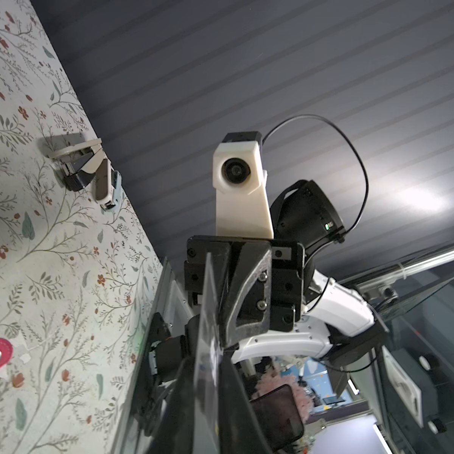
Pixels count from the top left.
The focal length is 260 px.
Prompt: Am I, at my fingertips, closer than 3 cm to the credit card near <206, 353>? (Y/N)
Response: Y

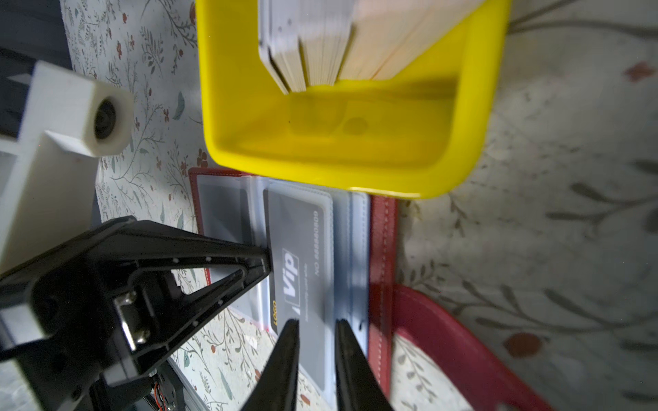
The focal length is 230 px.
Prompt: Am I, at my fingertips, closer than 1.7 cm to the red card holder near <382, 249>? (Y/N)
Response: N

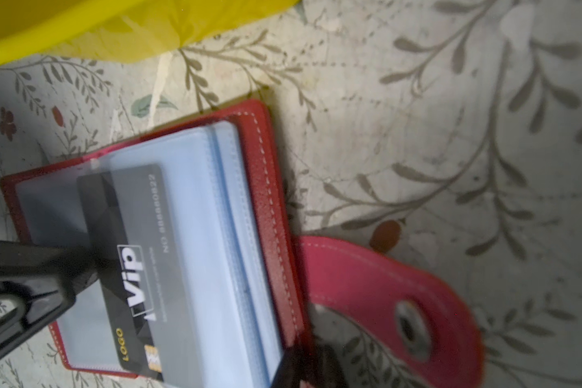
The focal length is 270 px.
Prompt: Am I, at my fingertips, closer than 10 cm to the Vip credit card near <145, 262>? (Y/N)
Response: Y

